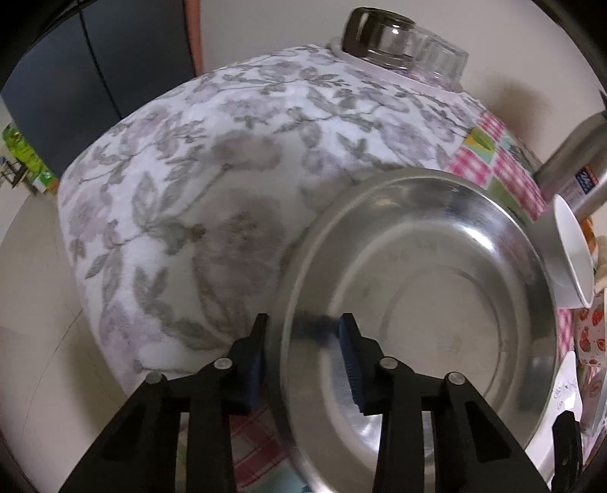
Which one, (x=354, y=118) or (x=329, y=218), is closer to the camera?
(x=329, y=218)

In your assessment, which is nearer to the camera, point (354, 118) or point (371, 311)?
point (371, 311)

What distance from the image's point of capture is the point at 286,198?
15.6cm

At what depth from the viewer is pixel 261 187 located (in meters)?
0.158

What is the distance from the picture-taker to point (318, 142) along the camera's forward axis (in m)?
0.180

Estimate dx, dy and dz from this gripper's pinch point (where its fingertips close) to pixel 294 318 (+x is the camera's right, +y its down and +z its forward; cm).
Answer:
(-0.3, -0.9, -3.1)

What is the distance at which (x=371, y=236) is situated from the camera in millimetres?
139

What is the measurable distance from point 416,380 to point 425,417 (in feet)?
0.247

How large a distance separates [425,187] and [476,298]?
0.297 feet

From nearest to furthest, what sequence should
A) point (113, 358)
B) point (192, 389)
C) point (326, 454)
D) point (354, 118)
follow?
point (192, 389) → point (326, 454) → point (113, 358) → point (354, 118)

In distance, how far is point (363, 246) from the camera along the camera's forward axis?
13.7cm

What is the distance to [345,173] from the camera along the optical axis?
16.8cm

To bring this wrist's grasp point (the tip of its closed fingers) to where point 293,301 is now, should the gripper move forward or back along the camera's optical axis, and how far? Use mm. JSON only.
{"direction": "back", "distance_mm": 31}

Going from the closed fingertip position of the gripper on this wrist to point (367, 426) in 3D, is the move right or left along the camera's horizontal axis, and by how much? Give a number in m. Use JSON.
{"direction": "right", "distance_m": 0.037}

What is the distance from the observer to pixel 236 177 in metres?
0.160

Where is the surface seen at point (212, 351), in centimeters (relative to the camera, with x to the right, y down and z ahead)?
(-5.0, 5.1, 11.7)

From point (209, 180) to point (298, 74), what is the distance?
0.687 ft

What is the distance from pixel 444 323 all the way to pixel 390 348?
0.143 ft

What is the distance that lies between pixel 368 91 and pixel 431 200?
19.4 centimetres

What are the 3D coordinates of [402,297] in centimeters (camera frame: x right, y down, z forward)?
(6.2, 2.2, 13.3)

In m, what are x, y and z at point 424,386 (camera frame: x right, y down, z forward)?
(0.044, 0.046, 0.067)

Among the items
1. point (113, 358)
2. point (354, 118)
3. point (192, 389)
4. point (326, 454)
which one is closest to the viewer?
point (192, 389)

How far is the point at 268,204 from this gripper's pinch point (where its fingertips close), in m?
0.079

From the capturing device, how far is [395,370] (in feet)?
0.235

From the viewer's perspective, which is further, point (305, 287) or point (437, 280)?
point (437, 280)

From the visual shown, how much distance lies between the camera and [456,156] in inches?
7.70

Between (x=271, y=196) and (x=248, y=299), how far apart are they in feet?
0.236
